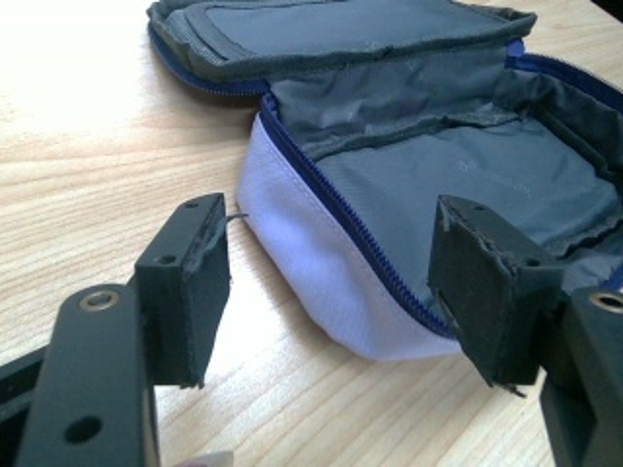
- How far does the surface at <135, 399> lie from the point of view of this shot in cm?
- 5.4 centimeters.
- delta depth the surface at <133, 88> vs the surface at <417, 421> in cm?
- 5.1 centimeters.
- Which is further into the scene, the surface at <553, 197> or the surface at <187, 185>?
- The surface at <553, 197>.
